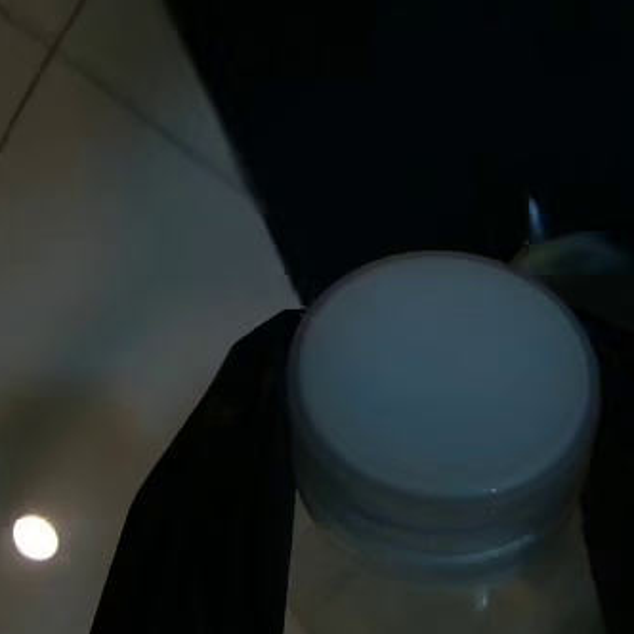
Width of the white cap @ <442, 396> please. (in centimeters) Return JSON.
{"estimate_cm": 3}
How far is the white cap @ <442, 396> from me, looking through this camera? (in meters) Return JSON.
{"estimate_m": 0.08}
